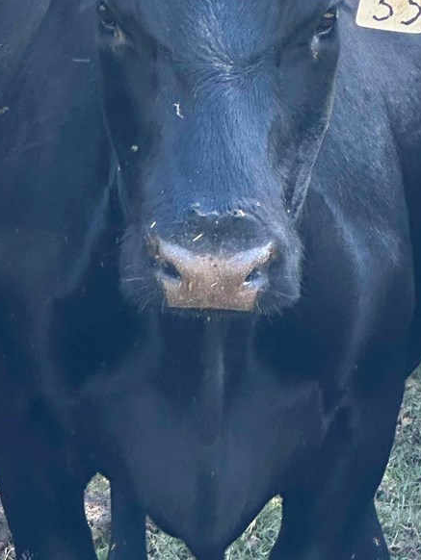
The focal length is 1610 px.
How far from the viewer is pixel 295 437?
3.17 meters

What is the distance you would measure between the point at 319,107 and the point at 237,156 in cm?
34

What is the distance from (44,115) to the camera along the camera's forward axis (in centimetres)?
333

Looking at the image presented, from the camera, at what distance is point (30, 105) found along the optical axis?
339 cm

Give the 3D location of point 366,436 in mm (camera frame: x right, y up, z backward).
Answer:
(321, -321, -3321)

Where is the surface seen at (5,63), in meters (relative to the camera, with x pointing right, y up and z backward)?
(-0.48, 0.51, -3.78)

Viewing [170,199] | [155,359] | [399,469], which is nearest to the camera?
[170,199]

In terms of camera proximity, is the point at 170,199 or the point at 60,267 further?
the point at 60,267

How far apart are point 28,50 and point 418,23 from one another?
868 millimetres

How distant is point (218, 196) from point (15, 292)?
0.78 meters

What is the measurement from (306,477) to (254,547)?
4.69 feet

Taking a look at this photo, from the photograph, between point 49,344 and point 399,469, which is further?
point 399,469

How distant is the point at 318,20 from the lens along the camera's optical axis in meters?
2.81

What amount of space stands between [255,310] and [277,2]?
1.76 ft

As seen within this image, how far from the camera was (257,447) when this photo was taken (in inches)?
123

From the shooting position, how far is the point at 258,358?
10.1ft

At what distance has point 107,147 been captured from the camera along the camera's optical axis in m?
3.17

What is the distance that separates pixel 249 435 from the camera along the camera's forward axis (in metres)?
3.10

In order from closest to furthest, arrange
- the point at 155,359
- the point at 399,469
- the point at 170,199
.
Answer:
the point at 170,199
the point at 155,359
the point at 399,469

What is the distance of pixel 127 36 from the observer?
2.81 metres

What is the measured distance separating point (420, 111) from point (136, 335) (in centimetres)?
124

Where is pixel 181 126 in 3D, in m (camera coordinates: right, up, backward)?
(-0.05, 0.25, -2.67)

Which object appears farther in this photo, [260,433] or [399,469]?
[399,469]
